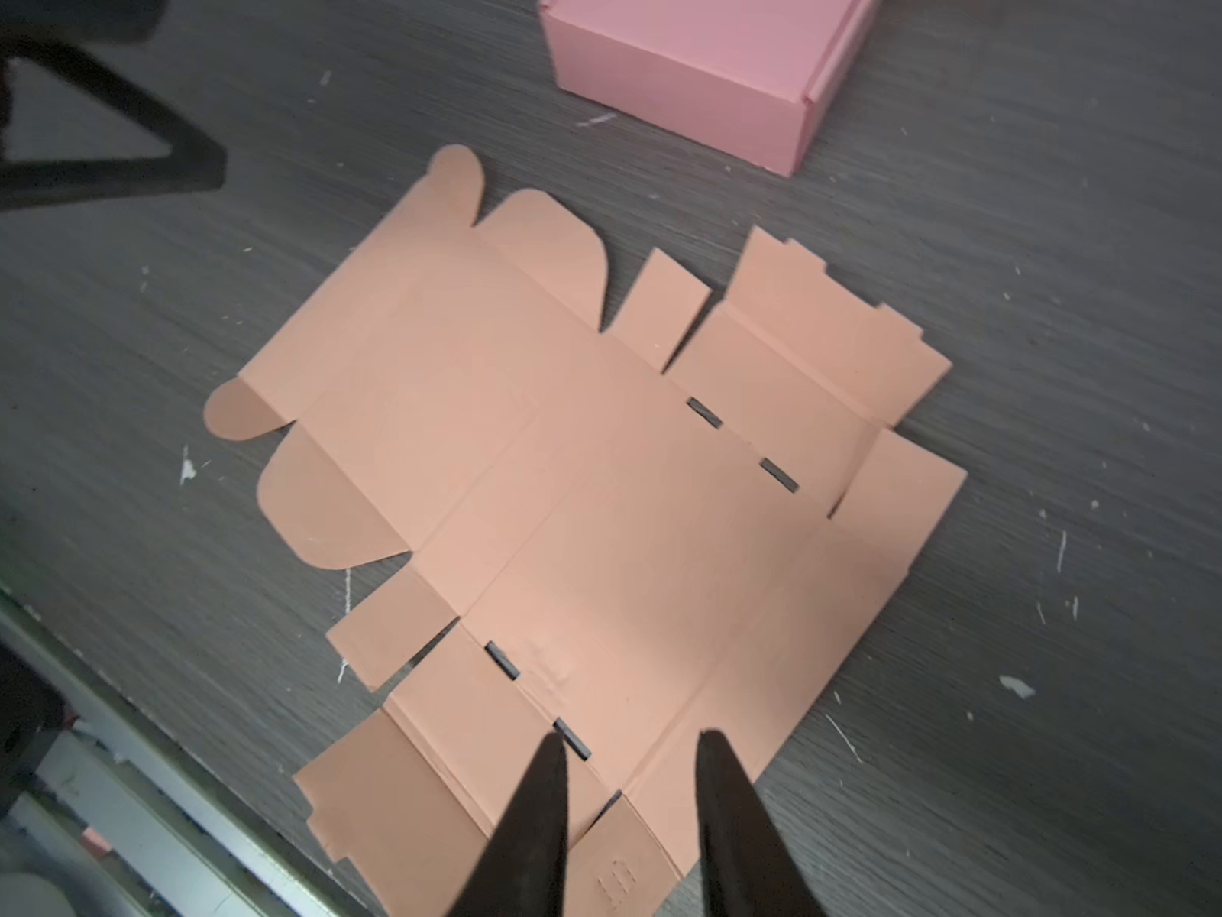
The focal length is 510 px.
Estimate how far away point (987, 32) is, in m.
0.280
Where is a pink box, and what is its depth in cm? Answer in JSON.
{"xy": [731, 71], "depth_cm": 24.5}
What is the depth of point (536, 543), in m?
0.247
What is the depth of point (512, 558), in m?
0.247
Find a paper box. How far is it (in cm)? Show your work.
Position in the image: (664, 536)
Opposite edges: (273, 338), (796, 723)
Span in pixels = sqrt((796 - 273)^2 + (723 - 338)^2) = 649 px
Real span: about 32.6 cm
Distance = focal length * real span / span in pixels = 510 * 32.6 / 649 = 25.6 cm
